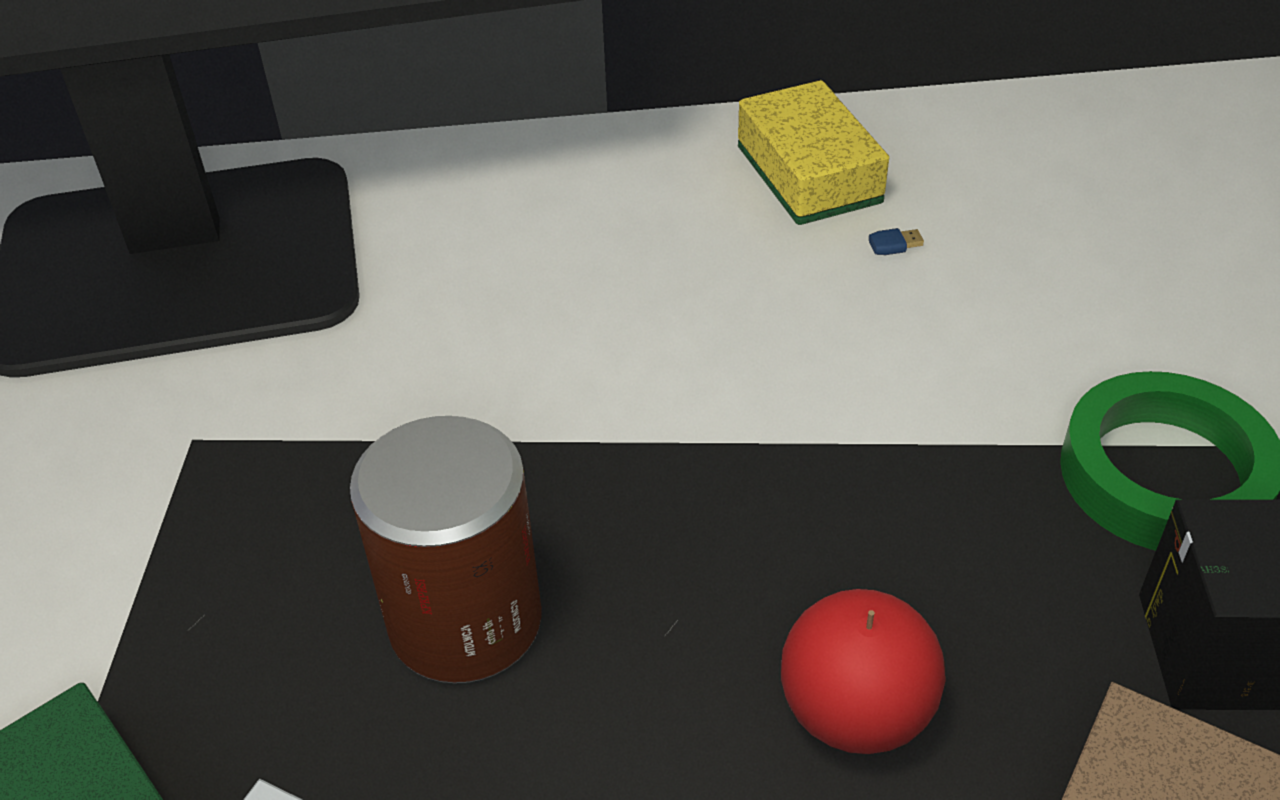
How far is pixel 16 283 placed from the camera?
2.745 ft

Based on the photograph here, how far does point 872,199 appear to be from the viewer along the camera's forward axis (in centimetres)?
88.0

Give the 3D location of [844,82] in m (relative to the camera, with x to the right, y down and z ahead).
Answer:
(0.367, -0.569, 2.449)

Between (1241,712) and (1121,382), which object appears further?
(1121,382)

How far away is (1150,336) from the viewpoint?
79.1 cm

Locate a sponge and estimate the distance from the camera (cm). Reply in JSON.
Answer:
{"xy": [812, 152], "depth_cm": 86.4}

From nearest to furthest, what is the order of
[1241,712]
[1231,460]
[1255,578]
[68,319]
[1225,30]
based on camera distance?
[1255,578], [1241,712], [1231,460], [68,319], [1225,30]

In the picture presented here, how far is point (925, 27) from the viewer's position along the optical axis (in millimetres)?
2574

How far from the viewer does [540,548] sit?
2.271ft

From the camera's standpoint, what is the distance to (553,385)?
2.546 feet

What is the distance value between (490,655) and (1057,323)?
39.5 cm

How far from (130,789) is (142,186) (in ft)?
1.304

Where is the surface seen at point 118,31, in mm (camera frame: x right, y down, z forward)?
(-283, -200, 741)

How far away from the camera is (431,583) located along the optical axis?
22.77 inches

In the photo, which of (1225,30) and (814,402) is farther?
(1225,30)

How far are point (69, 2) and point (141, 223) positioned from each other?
6.08 inches

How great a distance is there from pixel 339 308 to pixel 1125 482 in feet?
1.480

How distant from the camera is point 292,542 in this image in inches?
27.53
